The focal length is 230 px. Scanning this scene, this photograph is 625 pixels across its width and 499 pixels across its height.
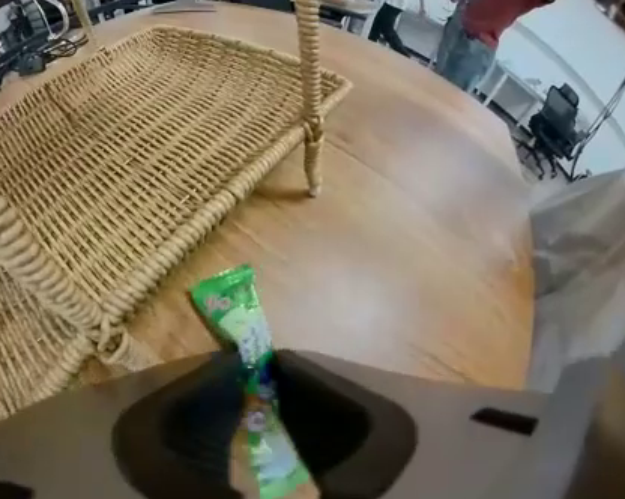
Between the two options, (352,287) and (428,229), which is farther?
(428,229)

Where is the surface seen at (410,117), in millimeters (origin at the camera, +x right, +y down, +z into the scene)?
(127, -157, 256)

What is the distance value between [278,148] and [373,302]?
0.341 ft

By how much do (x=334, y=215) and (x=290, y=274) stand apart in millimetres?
52

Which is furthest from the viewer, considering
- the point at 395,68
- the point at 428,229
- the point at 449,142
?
the point at 395,68

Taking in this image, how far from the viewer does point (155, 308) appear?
9.5 centimetres

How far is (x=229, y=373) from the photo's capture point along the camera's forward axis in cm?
8.1

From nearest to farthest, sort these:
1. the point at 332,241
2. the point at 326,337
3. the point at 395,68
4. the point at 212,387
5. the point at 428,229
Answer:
the point at 212,387
the point at 326,337
the point at 332,241
the point at 428,229
the point at 395,68

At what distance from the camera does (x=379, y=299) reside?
5.48 inches

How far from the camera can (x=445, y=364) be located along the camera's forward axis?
137 mm

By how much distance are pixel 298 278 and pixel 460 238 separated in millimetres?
150

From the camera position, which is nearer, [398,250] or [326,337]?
[326,337]

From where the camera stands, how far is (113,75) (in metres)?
0.124

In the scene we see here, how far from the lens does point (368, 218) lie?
0.532ft

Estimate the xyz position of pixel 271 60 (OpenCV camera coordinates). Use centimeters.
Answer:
(-2.5, -15.1, 14.7)

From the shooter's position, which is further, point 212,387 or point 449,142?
point 449,142

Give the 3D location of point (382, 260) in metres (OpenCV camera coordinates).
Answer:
(0.046, 0.007, 0.151)

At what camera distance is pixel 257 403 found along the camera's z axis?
0.095 m

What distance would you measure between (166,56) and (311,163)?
189 millimetres

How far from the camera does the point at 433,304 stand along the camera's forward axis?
15.1 cm

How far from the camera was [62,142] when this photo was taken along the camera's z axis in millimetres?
90

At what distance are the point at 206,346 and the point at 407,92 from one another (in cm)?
39.6

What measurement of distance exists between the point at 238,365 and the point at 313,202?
109 millimetres
